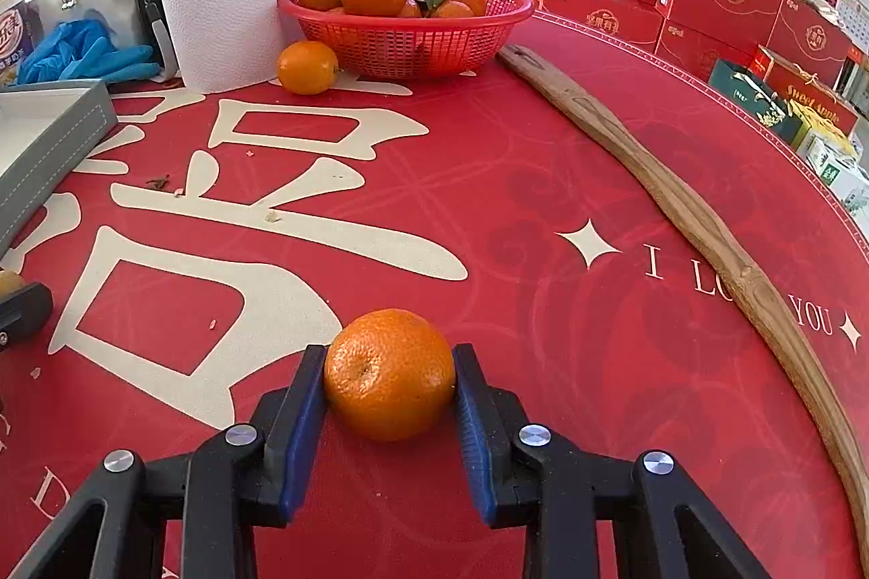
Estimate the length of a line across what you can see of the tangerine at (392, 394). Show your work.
True size: about 3.5 cm
Edges: (376, 310), (401, 441)
Apparent size = sqrt((401 - 376)^2 + (441 - 310)^2) = 133 px
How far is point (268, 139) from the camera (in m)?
0.207
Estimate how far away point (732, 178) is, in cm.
19.6
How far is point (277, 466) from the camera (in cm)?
6.9
